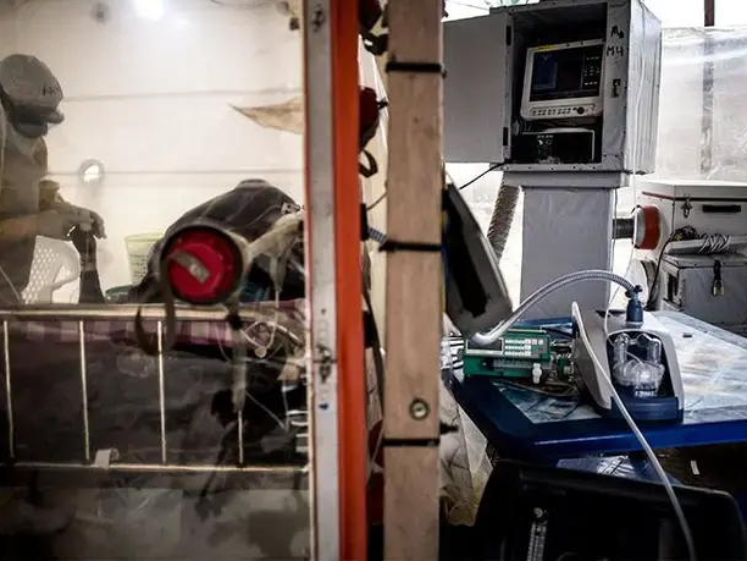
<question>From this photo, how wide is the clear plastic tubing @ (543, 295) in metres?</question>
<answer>0.02 meters</answer>
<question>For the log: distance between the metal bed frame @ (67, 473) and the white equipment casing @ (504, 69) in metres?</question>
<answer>1.93 meters</answer>
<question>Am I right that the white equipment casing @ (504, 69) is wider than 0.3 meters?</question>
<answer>Yes</answer>
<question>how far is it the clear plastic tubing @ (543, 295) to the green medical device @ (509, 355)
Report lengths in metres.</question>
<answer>0.23 meters</answer>
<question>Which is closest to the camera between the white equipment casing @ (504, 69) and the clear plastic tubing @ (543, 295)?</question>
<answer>The clear plastic tubing</answer>
